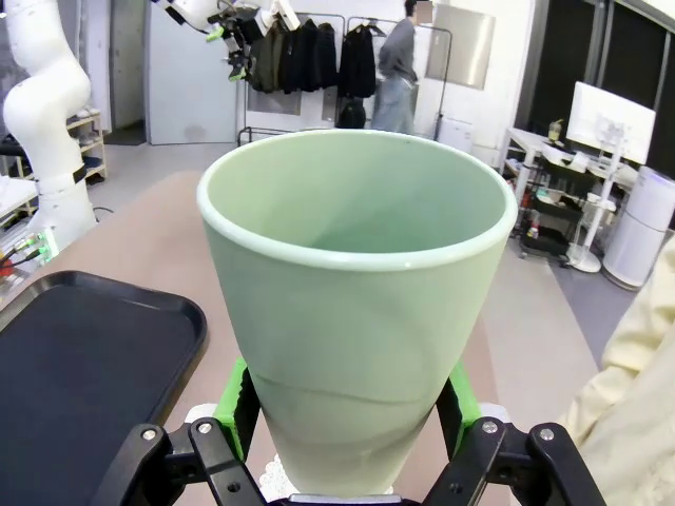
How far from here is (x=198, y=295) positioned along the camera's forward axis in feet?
1.38

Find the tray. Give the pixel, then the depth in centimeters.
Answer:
(90, 364), 30.6 centimeters

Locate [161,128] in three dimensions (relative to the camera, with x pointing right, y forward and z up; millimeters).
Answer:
(-2048, 3842, 1537)

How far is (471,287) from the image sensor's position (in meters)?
0.08

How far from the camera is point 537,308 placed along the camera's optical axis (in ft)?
6.35

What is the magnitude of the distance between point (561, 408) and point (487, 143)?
304.2 centimetres

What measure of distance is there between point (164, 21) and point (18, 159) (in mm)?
2255

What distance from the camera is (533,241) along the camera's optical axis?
2.41 m

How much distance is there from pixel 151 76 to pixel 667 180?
15.719 ft

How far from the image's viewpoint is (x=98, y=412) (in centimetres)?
26.3

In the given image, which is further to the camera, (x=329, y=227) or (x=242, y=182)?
(x=329, y=227)

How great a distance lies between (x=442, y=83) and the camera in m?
3.42

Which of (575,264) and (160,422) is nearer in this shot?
(160,422)

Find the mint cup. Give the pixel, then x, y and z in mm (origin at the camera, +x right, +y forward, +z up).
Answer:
(355, 316), at (3, 74, -10)

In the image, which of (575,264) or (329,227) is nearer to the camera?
(329,227)

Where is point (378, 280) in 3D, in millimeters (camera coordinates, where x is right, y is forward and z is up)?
(6, 68, -3)

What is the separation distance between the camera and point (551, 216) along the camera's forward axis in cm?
243.0

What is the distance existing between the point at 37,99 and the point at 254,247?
0.69 meters

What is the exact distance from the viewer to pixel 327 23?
315.4 centimetres
